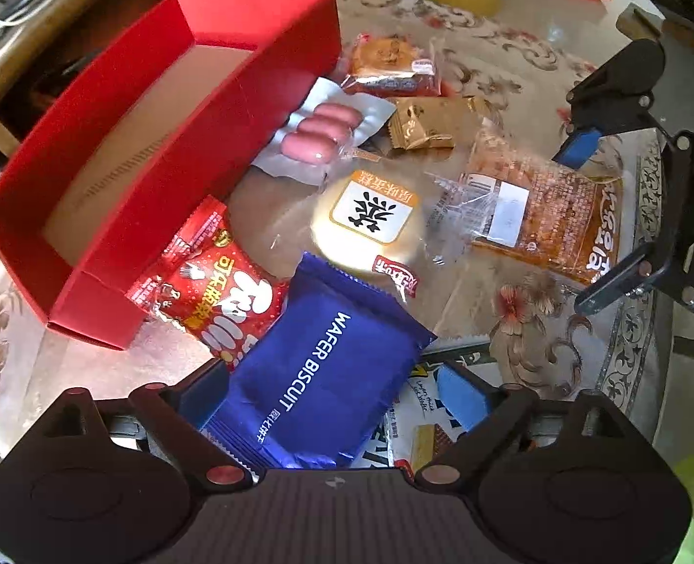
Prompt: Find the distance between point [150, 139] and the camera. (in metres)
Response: About 0.260 m from the camera.

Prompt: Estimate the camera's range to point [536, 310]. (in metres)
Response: Somewhere near 0.192 m.

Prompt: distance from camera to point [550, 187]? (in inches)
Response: Estimated at 7.4 in.

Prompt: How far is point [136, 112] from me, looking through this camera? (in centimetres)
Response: Depth: 27.5 cm.

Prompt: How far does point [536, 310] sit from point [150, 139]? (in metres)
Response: They're about 0.316 m apart.

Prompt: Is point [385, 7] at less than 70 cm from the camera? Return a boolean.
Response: true

